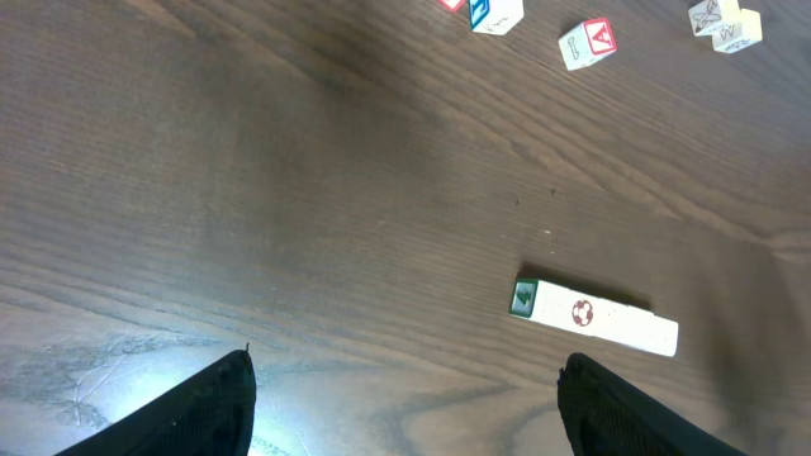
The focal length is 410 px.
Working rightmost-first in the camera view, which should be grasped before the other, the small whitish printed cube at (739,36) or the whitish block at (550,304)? The small whitish printed cube.
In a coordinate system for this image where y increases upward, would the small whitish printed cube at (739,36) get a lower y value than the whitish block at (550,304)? No.
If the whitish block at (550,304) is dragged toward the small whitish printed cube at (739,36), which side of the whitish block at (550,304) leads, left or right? Right.
